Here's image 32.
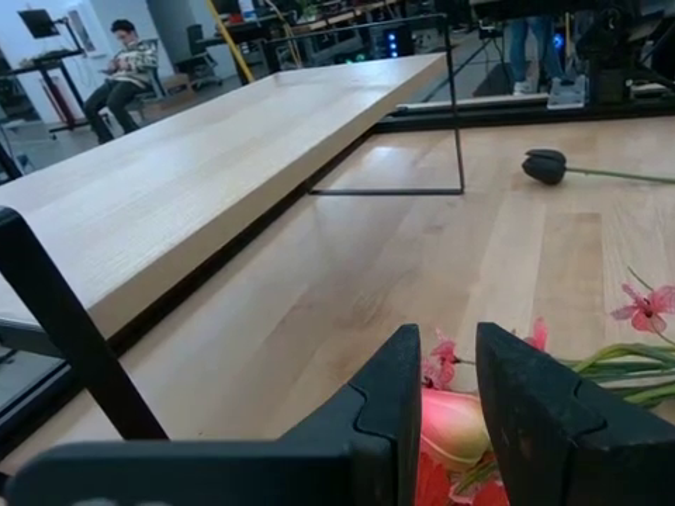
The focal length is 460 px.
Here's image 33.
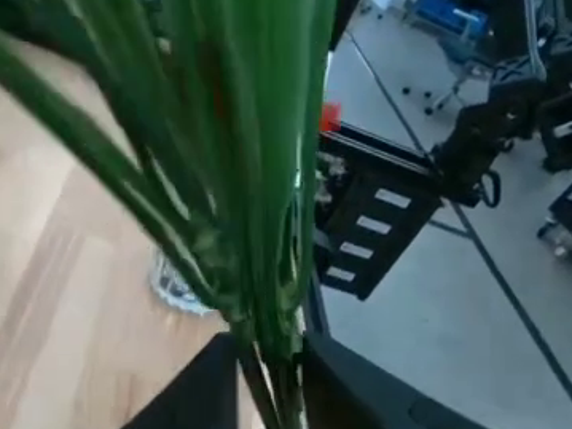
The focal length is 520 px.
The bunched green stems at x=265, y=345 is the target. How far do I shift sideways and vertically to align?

Left 1 mm, up 6 mm.

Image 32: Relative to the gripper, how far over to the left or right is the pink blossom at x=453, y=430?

Right 11 mm.

